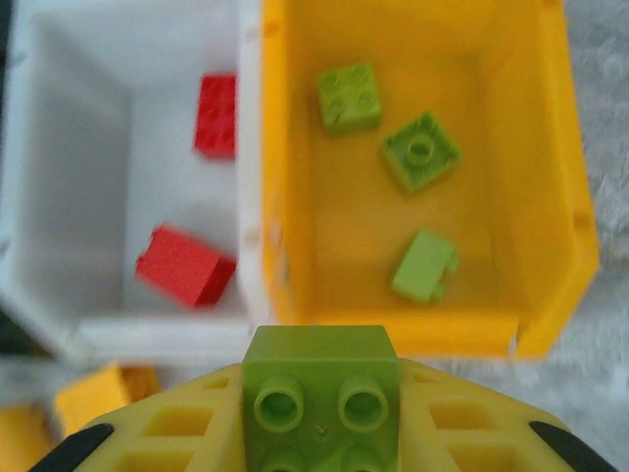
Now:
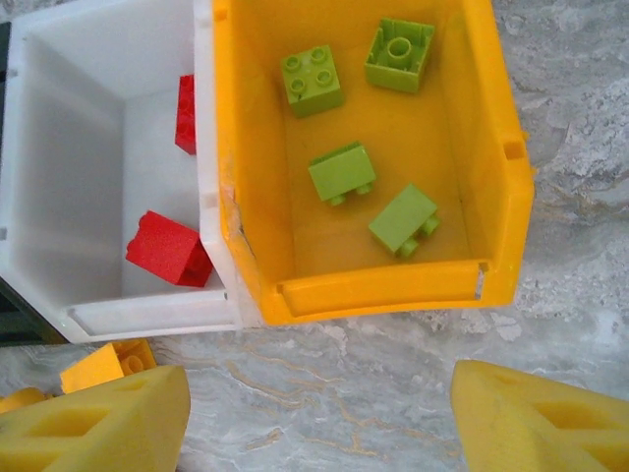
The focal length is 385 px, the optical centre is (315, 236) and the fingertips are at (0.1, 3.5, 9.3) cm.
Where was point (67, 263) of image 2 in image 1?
[66, 273]
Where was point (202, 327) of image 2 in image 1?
[221, 356]
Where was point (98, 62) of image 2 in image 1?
[112, 50]
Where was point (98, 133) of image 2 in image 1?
[105, 127]
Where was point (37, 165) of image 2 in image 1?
[41, 167]
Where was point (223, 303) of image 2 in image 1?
[248, 335]
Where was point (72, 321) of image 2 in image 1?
[74, 336]
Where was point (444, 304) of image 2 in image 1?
[471, 353]
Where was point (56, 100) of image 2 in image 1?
[61, 92]
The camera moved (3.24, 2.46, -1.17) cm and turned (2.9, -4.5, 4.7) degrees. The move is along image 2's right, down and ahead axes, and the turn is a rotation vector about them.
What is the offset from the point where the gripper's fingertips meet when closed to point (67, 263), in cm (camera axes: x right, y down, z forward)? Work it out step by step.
In image 1: (66, 273)
Lens distortion: small
Without the rotation = (66, 273) rotated by (-2.9, 4.5, -4.7) degrees = (110, 309)
Shift in y = 309 − 263 = 46 px
Pixels from centre = 309 − 236 = 73 px
Depth = (focal length × move down − pixels from centre × move ahead) ÷ shift = (385 × 2.46 − 73 × (-1.17)) ÷ 46 = (947.1 − (-85.41)) ÷ 46 = 1032.51 ÷ 46 = 22.4 cm
Right of the camera ≈ -14.6 cm
Down from the camera ≈ 1.6 cm
From the fingertips = (right, down, depth) − fingertips = (-14.6, 1.6, 22.4) − (0.1, 3.5, 9.3) = (-14.7, -1.9, 13.1) cm
If I closed now, would that point be between the fingertips? no
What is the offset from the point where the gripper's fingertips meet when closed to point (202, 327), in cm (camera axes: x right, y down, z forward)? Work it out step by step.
In image 1: (221, 356)
Lens distortion: small
Without the rotation = (221, 356) rotated by (-2.9, 4.5, -4.7) degrees = (262, 382)
Shift in x = 262 − 202 = 60 px
Pixels from centre = 262 − 315 = -53 px
Depth = (focal length × move right − pixels from centre × move ahead) ÷ shift = (385 × 3.24 − (-53) × (-1.17)) ÷ 60 = (1247.4 − 62.01) ÷ 60 = 1185.39 ÷ 60 = 19.8 cm
Right of the camera = (x − centre x) × depth ÷ focal length = (202 − 315) × 19.8 ÷ 385 = -5.8 cm
Down from the camera = (y − centre y) × depth ÷ focal length = (327 − 236) × 19.8 ÷ 385 = 4.7 cm
From the fingertips = (right, down, depth) − fingertips = (-5.8, 4.7, 19.8) − (0.1, 3.5, 9.3) = (-5.9, 1.2, 10.5) cm
If I closed now, would that point be between the fingertips? no
